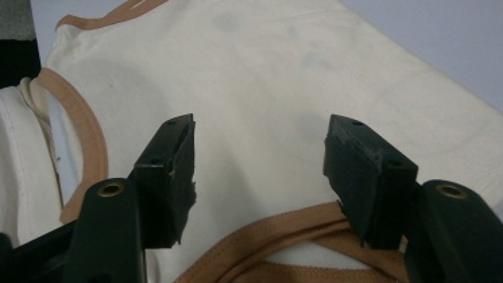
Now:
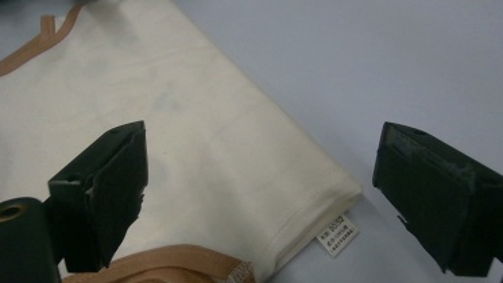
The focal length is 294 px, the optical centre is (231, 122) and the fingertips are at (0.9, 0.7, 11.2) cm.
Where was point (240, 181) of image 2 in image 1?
[421, 143]
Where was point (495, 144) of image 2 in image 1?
out of view
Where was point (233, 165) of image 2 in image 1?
[409, 127]
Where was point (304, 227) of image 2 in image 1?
out of view
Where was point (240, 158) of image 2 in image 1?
[413, 121]
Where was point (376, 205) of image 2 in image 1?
out of view
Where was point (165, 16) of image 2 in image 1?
out of view
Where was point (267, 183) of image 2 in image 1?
[455, 147]
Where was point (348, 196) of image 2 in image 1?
out of view
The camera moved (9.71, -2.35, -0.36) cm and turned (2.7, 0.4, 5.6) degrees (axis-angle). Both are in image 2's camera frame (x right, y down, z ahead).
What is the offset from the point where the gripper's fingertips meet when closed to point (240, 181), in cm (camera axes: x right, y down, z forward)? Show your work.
In image 1: (421, 143)
Lens distortion: small
Corrected for the turn = (421, 143) rotated by (-2.7, -0.4, -5.6) degrees = (420, 138)
Shift in x = 420 − 240 = 180 px
Pixels from centre = 420 − 231 = 189 px
Depth = (focal length × move right − pixels from centre × move ahead) / shift = (294 × 9.71 − 189 × (-0.36)) / 180 = (2854.74 − (-68.04)) / 180 = 2922.78 / 180 = 16.2 cm
Right of the camera = (x − centre x) × depth / focal length = (240 − 231) × 16.2 / 294 = 0.5 cm
Down from the camera = (y − centre y) × depth / focal length = (181 − 122) × 16.2 / 294 = 3.3 cm
Offset = (right, down, depth) − fingertips = (0.5, 3.3, 16.2) − (0.9, 0.7, 11.2) = (-0.4, 2.6, 5.0) cm
Would closing now pinch that exact spot? no
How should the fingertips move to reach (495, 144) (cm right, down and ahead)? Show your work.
In image 1: out of view, so can't triangulate
Depth by eye ≈ 16.4 cm
Right of the camera ≈ 14.9 cm
Down from the camera ≈ 1.3 cm
Offset = (right, down, depth) − fingertips = (14.9, 1.3, 16.4) − (0.9, 0.7, 11.2) = (14.0, 0.6, 5.2) cm
Would closing now pinch that exact spot? no
